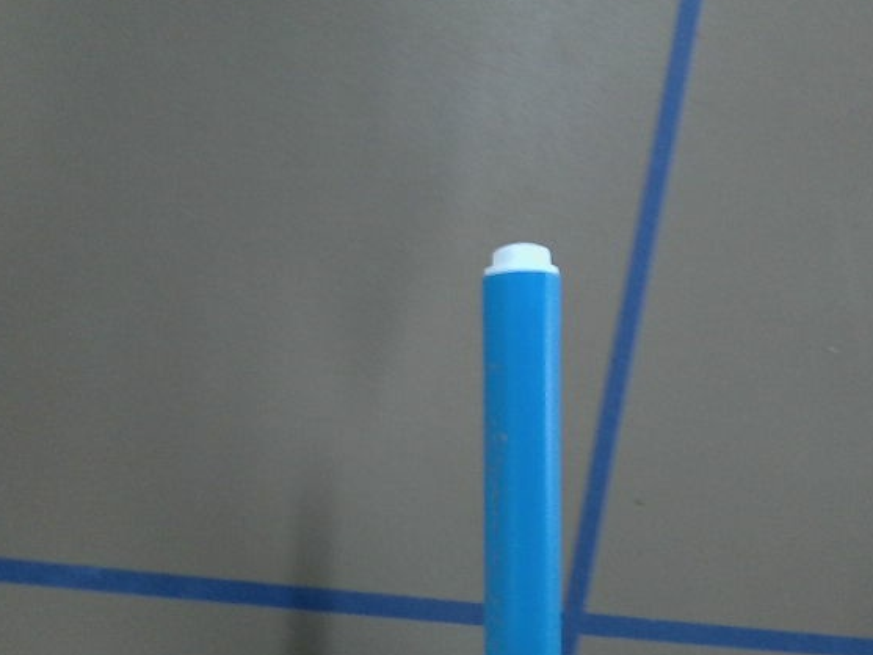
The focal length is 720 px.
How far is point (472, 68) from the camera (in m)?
0.318
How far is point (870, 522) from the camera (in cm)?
35.8
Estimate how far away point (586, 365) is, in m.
0.331
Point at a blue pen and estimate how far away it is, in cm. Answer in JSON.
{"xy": [522, 293], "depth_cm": 13.9}
